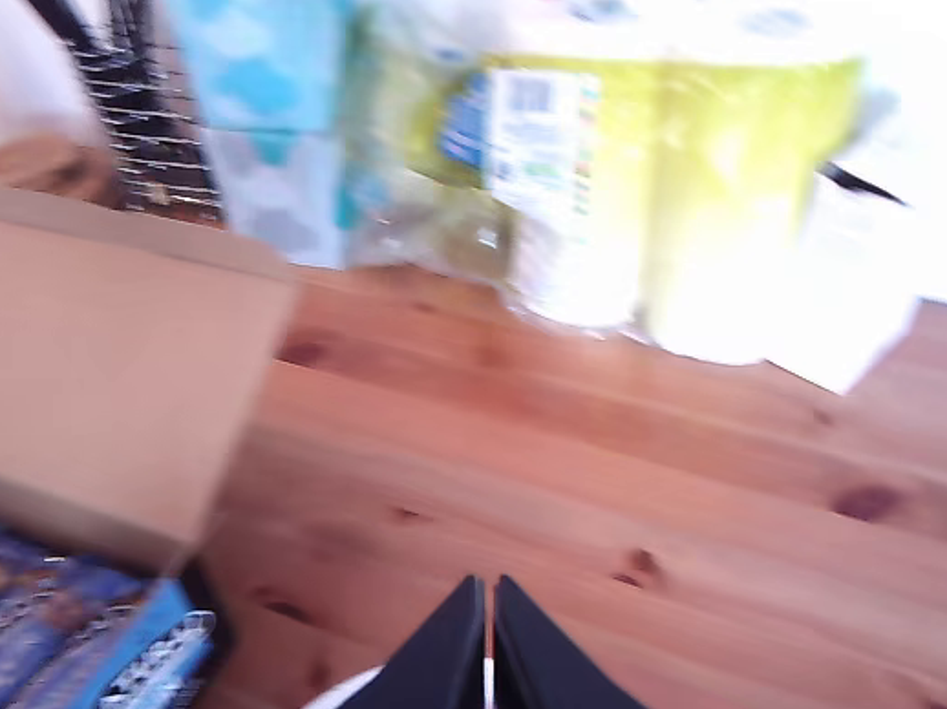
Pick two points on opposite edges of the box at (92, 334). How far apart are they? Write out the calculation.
Actual size ≈ 19.0 cm
Opposite edges: (34, 538), (127, 215)
Size in pixels = √((127 − 34)² + (538 − 215)²) = 336 px
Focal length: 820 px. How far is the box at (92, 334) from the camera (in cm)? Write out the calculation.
Depth = focal length × actual size / size in pixels = 820 × 19.0 / 336 = 46.4 cm
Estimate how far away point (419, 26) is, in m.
0.621
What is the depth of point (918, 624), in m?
0.436
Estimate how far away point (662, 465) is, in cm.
53.0
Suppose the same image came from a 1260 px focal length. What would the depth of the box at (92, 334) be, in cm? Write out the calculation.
Depth = focal length × actual size / size in pixels = 1260 × 19.0 / 336 = 71.2 cm
